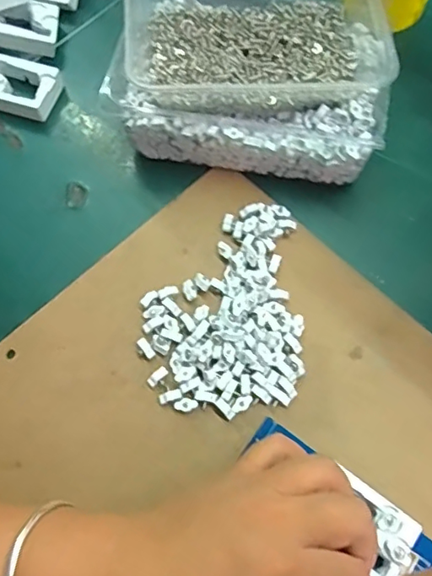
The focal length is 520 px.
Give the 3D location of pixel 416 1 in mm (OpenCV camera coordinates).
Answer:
(154, -221, 402)

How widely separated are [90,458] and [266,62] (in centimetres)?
28.0

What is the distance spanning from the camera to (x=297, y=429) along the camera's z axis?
0.307 metres

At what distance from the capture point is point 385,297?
34.6 cm

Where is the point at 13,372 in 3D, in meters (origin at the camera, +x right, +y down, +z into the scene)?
(-0.126, 0.052, 0.322)

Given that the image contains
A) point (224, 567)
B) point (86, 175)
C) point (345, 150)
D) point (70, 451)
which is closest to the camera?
point (224, 567)

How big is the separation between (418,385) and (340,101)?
188 millimetres

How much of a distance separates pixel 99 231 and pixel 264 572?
0.234m

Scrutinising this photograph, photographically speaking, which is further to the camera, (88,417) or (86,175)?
(86,175)

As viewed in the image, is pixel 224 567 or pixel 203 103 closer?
pixel 224 567

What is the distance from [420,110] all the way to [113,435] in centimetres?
31.9

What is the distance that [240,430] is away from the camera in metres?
0.308

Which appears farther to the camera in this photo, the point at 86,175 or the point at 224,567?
the point at 86,175

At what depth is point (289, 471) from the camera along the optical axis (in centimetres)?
25.3

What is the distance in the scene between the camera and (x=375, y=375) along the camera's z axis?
0.321 metres

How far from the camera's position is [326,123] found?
0.341m

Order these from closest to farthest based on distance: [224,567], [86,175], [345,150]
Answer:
1. [224,567]
2. [345,150]
3. [86,175]

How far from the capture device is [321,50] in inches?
14.03

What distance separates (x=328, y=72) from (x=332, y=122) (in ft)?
0.115

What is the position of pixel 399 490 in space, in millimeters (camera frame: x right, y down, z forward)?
(102, 113, 293)

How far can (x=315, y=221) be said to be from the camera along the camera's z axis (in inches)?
14.15

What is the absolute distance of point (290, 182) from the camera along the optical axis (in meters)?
0.371

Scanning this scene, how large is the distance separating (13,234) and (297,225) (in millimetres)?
197
